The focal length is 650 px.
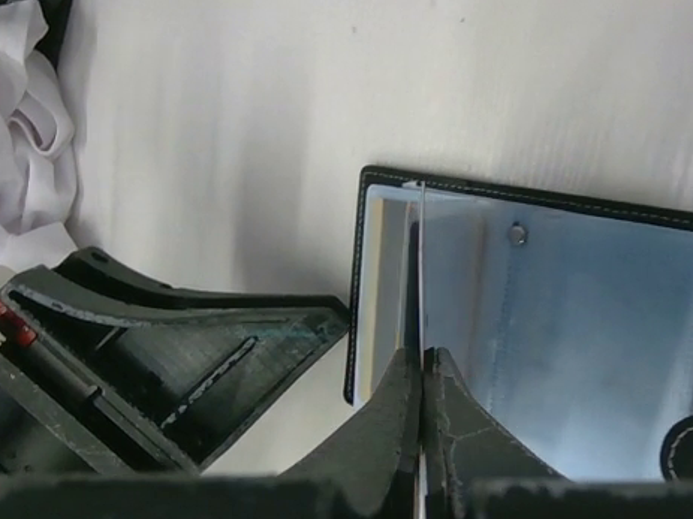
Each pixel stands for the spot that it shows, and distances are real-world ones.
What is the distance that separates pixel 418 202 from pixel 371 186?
0.029m

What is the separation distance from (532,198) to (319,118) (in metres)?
0.118

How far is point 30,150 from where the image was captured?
493mm

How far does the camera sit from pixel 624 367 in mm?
183

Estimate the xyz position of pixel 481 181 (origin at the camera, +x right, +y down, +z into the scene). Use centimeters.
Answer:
(4.8, -2.7, 22.6)

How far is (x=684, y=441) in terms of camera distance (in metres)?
0.142

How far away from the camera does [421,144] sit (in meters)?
0.247

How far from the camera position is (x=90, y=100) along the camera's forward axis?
0.480 meters

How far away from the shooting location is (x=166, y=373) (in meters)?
0.264

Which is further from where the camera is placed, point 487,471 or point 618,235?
point 618,235

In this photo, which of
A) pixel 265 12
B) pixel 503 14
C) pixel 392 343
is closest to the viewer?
pixel 503 14

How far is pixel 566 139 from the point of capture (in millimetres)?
200

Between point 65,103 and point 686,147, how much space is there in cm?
46.6

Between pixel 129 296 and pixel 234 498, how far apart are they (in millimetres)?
267

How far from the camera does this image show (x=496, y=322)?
0.216 metres

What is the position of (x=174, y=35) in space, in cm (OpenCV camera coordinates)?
(-9.5, -12.6, 38.4)

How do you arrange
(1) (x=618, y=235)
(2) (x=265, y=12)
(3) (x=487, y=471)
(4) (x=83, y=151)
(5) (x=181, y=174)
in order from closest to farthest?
(3) (x=487, y=471) → (1) (x=618, y=235) → (2) (x=265, y=12) → (5) (x=181, y=174) → (4) (x=83, y=151)

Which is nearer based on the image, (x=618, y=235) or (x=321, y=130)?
(x=618, y=235)

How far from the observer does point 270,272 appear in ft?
1.082

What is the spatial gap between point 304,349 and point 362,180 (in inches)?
2.86

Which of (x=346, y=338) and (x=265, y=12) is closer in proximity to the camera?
(x=346, y=338)

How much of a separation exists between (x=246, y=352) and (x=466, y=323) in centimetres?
9.2

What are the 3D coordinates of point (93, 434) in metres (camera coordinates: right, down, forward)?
(-0.093, 0.065, 0.251)
